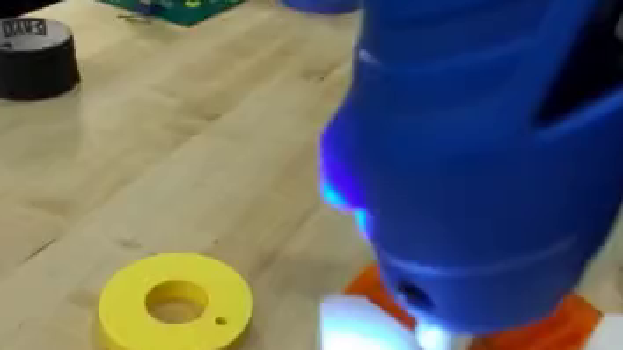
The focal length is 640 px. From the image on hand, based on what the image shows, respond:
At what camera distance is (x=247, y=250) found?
0.435 meters

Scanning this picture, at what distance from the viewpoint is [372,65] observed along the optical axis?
4.51 inches

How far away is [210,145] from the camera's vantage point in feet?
1.798

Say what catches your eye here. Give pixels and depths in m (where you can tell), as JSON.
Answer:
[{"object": "yellow ring-shaped disc", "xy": [175, 312]}, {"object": "black tape roll", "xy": [27, 57], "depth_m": 0.558}]

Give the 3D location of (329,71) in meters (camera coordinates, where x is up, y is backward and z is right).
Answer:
(0.113, -0.713, 0.020)

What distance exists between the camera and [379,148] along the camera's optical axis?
11.6cm

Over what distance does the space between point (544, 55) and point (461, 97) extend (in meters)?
0.014

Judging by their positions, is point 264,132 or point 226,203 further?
point 264,132

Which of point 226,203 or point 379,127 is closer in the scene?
point 379,127

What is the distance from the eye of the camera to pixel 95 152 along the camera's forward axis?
1.700ft

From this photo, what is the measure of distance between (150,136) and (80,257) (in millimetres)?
166

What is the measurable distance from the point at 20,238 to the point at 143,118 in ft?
0.612

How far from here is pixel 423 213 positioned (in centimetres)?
11.6

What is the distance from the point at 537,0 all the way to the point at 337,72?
2.034 ft

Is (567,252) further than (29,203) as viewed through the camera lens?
No

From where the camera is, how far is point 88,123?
0.556m

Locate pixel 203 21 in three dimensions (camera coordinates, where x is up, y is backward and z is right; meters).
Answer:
(0.185, -0.790, -0.132)

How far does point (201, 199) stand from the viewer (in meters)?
0.479
